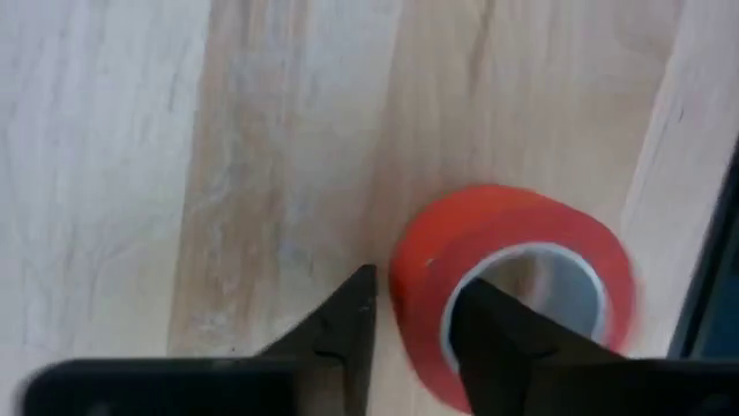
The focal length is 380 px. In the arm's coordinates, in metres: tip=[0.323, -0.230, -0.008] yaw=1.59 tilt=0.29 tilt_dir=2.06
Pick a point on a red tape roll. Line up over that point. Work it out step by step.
Red tape roll: pixel (491, 218)
Going straight down, the gripper lands at: (407, 277)
Error right in the image: about 0.008 m
Error up in the image: about 0.024 m
Image right, in the arm's axes = (cos(yaw), sin(yaw)) = (cos(1.59), sin(1.59)) = (-0.019, 1.000)
Image up, in the arm's axes = (-sin(yaw), cos(yaw)) = (-1.000, -0.019)
Move = error right * image right + error up * image up = 0.008 * (-0.019, 1.000) + 0.024 * (-1.000, -0.019) = (-0.024, 0.008) m
Target = tip + move = (0.323, -0.230) + (-0.024, 0.008) = (0.299, -0.222) m
Length of the move = sqrt((-0.024)^2 + 0.008^2) = 0.025 m
Lined up before the move (within 0.02 m)? 0.025 >= 0.02, so no
